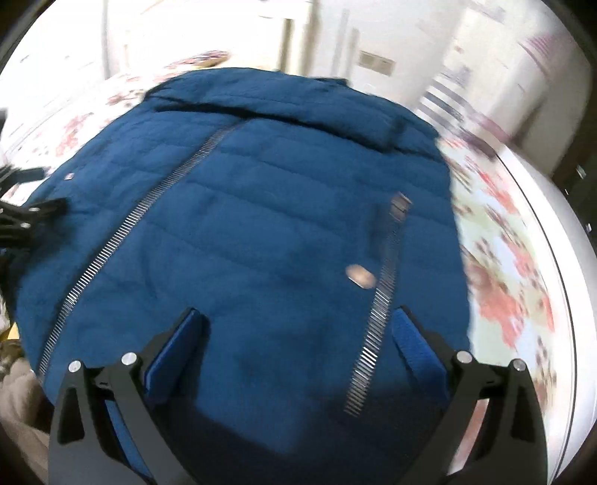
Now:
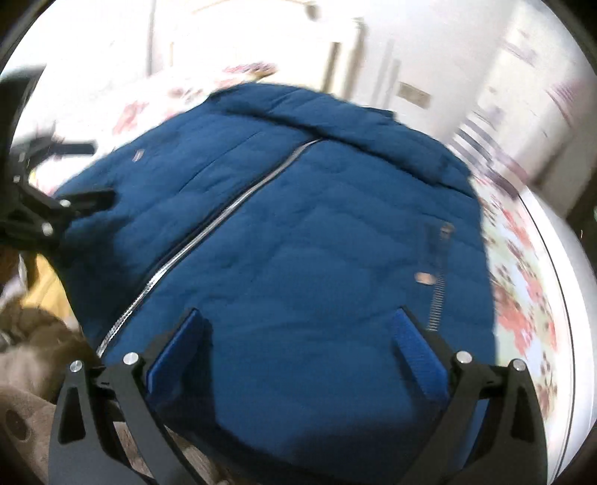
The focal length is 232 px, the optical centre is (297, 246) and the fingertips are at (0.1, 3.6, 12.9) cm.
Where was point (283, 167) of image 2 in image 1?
[196, 160]
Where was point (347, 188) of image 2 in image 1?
[268, 172]
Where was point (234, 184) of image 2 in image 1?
[143, 191]
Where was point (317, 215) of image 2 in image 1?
[222, 212]
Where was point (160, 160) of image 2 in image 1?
[85, 176]
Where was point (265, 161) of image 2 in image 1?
[180, 156]
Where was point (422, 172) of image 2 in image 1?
[370, 139]
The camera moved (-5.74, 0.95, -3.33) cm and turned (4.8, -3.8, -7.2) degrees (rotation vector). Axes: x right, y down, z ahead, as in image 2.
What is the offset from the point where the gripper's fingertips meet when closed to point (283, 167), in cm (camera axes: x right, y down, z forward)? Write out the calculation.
Match in image 1: (196, 160)
Lens distortion: too large to triangulate
Estimated depth ≈ 24.3 cm
Right of the camera ≈ -1.6 cm
Down from the camera ≈ -8.6 cm
From the fingertips = (right, down, depth) − fingertips = (-1.6, -8.6, 24.3) − (0.1, 3.6, 12.9) = (-1.7, -12.2, 11.4) cm
Between the fingers? no
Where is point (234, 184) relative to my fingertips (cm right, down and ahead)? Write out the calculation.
Match in image 1: (143, 191)
Lens distortion: too large to triangulate
Estimated depth ≈ 21.1 cm
Right of the camera ≈ -6.0 cm
Down from the camera ≈ -5.9 cm
From the fingertips = (right, down, depth) − fingertips = (-6.0, -5.9, 21.1) − (0.1, 3.6, 12.9) = (-6.1, -9.5, 8.2) cm
Between the fingers? no
